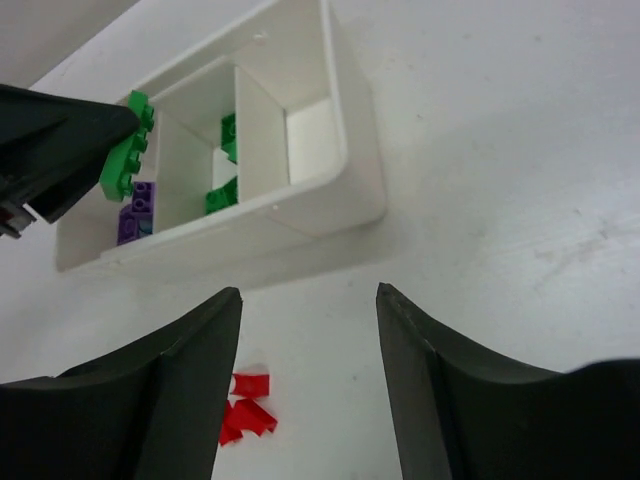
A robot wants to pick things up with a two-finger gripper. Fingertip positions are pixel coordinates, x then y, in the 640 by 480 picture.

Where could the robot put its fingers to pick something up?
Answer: [[250, 363], [259, 445]]

